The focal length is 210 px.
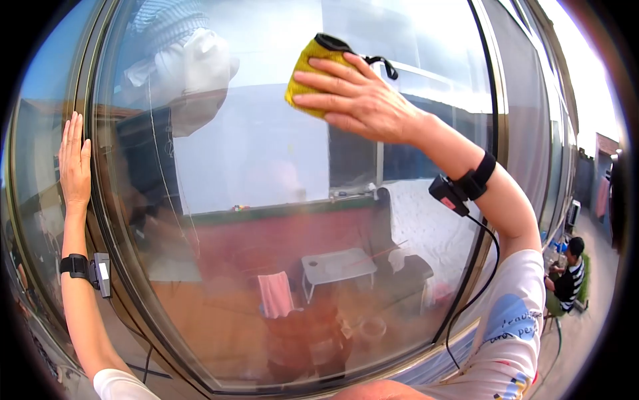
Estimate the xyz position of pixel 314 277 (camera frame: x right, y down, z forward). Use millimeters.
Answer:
(10, 621, 1621)

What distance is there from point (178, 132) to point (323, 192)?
1.290 metres

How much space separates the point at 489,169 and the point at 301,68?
0.856 ft

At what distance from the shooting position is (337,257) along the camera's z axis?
161.7cm

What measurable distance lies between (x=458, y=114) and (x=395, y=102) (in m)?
2.507

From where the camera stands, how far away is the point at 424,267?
48.11 inches

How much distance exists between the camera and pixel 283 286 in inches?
47.86

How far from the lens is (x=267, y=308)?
117.2 cm

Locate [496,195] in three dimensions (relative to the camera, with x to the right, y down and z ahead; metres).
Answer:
(0.225, -0.008, 0.177)

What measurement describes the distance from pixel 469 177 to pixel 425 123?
86mm

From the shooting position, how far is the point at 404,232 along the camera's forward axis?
163.2 centimetres

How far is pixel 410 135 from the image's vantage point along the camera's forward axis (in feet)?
0.717

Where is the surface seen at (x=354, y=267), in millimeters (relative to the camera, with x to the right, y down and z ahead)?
(340, 536, 1617)

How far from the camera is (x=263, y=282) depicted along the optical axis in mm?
1163

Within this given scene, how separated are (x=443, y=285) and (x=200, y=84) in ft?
6.107

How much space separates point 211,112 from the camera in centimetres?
40.7

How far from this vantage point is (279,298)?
1.197 m

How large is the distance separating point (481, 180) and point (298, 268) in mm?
1567
